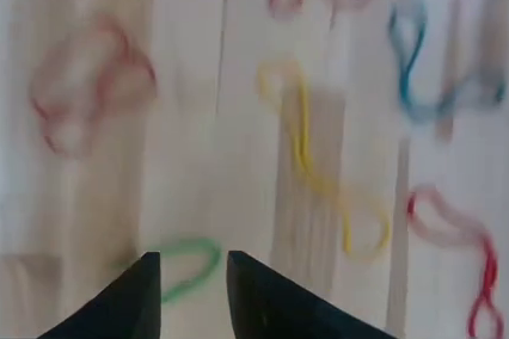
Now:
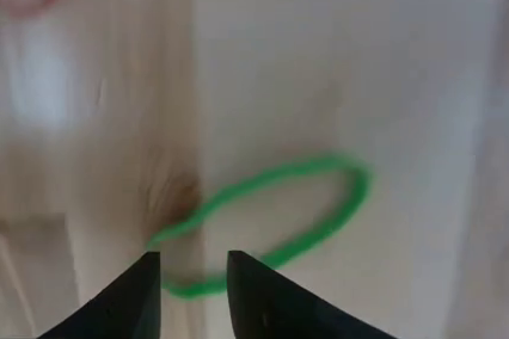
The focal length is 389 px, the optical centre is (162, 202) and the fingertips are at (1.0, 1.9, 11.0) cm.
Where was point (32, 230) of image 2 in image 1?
[42, 264]
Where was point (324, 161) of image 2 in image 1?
[201, 240]
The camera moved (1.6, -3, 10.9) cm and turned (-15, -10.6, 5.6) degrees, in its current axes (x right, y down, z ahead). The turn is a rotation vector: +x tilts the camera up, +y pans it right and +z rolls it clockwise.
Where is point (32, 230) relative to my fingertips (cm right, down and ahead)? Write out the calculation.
In image 1: (42, 264)
Lens distortion: small
With the camera's turn undone = (42, 264) rotated by (15, 10.6, -5.6) degrees = (120, 168)
Parallax in x = 120 - 32 = 88 px
Pixels from centre = 120 - 162 = -42 px
Depth = (focal length * move right - pixels from centre * move ahead) / parallax = (389 * 1.6 - (-42) * 10.9) / 88 = (622.4 - (-457.8)) / 88 = 1080.2 / 88 = 12.3 cm
Right of the camera = (x - centre x) * depth / focal length = (32 - 162) * 12.3 / 389 = -4.1 cm
Down from the camera = (y - centre y) * depth / focal length = (230 - 202) * 12.3 / 389 = 0.9 cm
From the fingertips = (right, down, depth) - fingertips = (-4.1, 0.9, 12.3) - (1.0, 1.9, 11.0) = (-5.1, -1.0, 1.3) cm
Would the fingertips close on that exact spot? no
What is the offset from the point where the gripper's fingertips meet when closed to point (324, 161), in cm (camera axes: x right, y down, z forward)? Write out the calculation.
In image 1: (201, 240)
Lens distortion: small
With the camera's turn undone = (201, 240) rotated by (15, 10.6, -5.6) degrees = (276, 129)
Parallax in x = 276 - 324 = -48 px
Pixels from centre = 276 - 162 = 114 px
Depth = (focal length * move right - pixels from centre * move ahead) / parallax = (389 * 1.6 - 114 * 10.9) / (-48) = (622.4 - 1242.6) / (-48) = -620.2 / (-48) = 12.9 cm
Right of the camera = (x - centre x) * depth / focal length = (324 - 162) * 12.9 / 389 = 5.4 cm
Down from the camera = (y - centre y) * depth / focal length = (161 - 202) * 12.9 / 389 = -1.4 cm
From the fingertips = (right, down, depth) - fingertips = (5.4, -1.4, 12.9) - (1.0, 1.9, 11.0) = (4.4, -3.3, 1.9) cm
Would the fingertips close on that exact spot? no
